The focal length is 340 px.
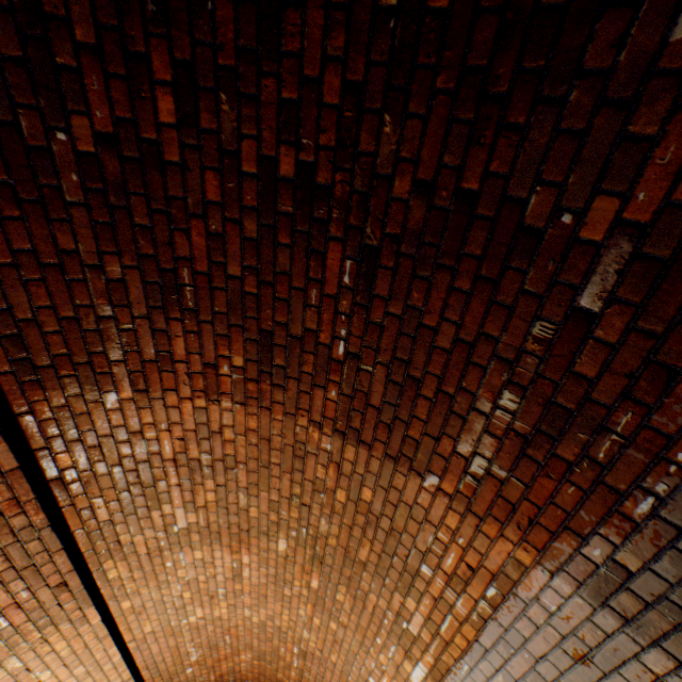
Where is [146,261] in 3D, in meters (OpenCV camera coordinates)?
(-1.07, -0.44, 1.88)

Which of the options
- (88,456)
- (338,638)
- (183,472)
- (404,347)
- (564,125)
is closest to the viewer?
(564,125)

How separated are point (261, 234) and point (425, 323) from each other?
3.18 feet

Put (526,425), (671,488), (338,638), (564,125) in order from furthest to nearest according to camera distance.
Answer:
1. (338,638)
2. (526,425)
3. (671,488)
4. (564,125)

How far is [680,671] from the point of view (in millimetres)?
1368

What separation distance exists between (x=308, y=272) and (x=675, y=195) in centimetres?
143

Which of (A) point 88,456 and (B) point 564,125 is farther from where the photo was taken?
(A) point 88,456

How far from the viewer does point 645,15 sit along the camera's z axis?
0.94 meters

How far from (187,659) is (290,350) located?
524cm

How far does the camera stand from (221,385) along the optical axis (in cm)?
234

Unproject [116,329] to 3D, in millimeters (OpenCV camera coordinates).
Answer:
(-1349, -67, 2051)

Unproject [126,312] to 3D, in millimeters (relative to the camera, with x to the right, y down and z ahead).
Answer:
(-1263, -166, 2006)

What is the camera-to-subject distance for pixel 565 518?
5.04ft

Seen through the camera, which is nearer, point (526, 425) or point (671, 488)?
point (671, 488)

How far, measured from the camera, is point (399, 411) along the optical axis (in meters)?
2.00

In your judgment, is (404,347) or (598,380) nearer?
(598,380)

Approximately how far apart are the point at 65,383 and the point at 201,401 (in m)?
0.80

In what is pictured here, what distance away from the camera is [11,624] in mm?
2621

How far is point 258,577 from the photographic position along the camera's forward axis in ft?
11.9

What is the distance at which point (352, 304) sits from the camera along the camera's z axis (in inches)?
72.6

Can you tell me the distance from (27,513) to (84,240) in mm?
1941

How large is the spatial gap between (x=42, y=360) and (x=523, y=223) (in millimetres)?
2612

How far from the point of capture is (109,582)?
322 cm
